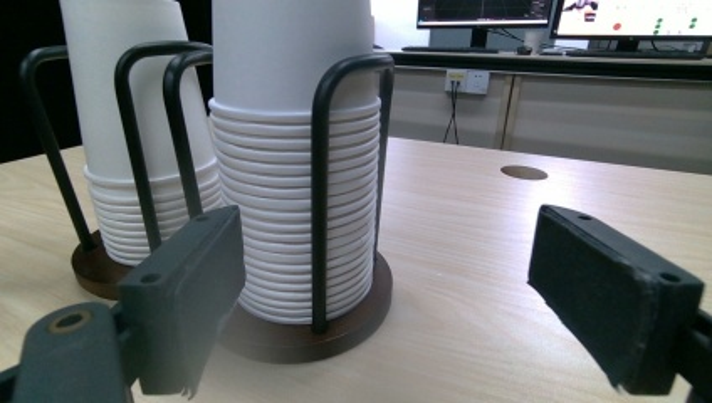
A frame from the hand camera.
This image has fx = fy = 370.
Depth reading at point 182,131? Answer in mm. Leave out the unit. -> 154
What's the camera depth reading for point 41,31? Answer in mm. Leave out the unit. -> 664
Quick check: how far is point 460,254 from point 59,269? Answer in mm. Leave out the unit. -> 259
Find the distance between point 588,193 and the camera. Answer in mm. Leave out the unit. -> 352
